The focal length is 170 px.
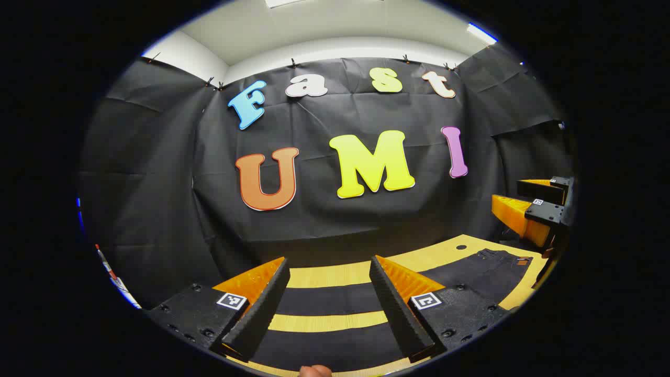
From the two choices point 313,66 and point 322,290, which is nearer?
point 322,290

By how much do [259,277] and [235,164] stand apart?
76.6 centimetres

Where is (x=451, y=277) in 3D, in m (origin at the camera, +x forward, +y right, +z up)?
(0.359, 0.370, -0.308)

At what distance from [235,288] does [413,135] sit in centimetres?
79.7

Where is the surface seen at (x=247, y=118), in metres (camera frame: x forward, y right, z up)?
(0.732, -0.461, 0.444)

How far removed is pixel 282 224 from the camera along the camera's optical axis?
2.154 ft

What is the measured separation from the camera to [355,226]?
651 mm

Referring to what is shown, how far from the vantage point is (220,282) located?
57.9 centimetres

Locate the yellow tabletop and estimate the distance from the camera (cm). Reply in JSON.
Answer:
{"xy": [324, 273], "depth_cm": 59.4}

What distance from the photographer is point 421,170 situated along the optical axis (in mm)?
642

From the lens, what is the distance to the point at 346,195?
65.6cm

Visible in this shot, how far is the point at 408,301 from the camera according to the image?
0.07m

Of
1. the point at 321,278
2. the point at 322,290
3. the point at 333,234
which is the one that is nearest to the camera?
the point at 322,290

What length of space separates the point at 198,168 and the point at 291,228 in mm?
595

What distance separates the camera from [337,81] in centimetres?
71.0

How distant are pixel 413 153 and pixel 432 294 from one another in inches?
27.65

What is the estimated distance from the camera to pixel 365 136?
2.204 ft

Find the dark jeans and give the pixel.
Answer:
(487, 275)

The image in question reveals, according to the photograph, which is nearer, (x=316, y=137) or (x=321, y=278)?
(x=321, y=278)
